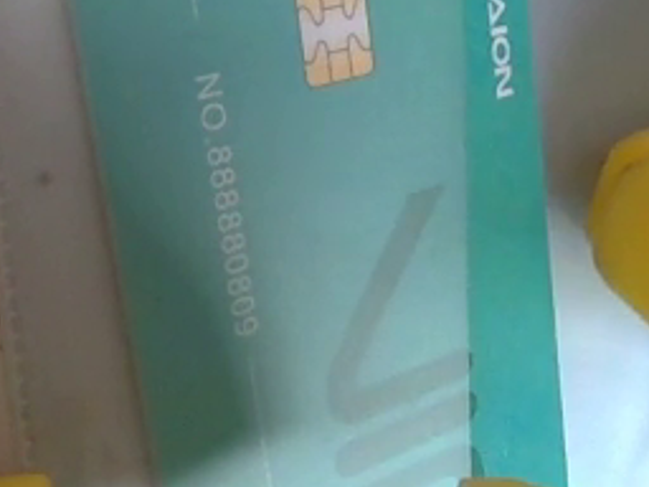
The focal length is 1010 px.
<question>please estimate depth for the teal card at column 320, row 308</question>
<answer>0.109 metres</answer>
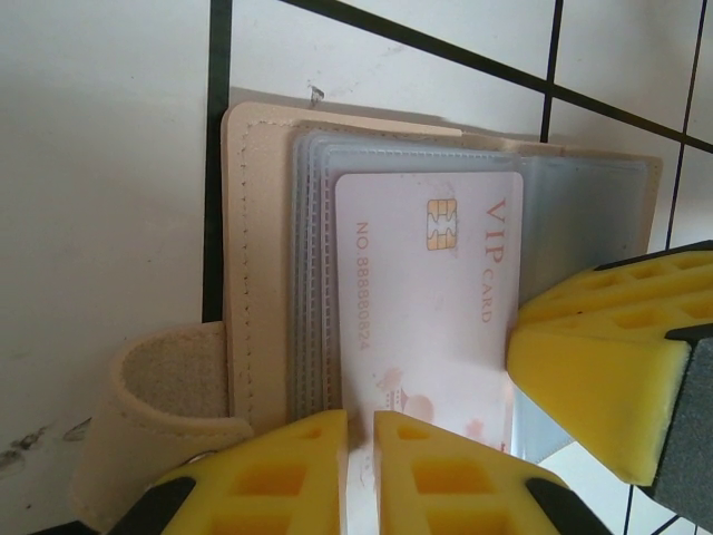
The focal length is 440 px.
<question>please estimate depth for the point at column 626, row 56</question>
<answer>0.154 metres</answer>
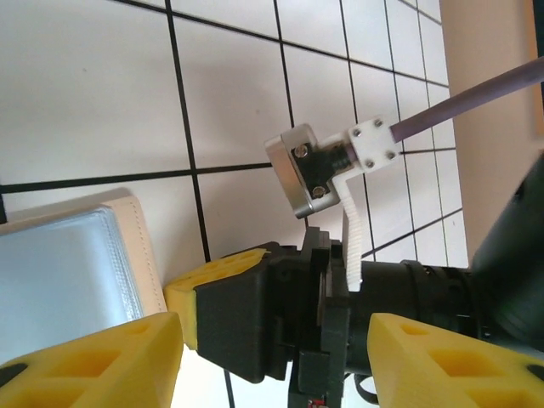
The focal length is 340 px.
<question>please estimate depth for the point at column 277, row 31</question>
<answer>0.272 metres</answer>
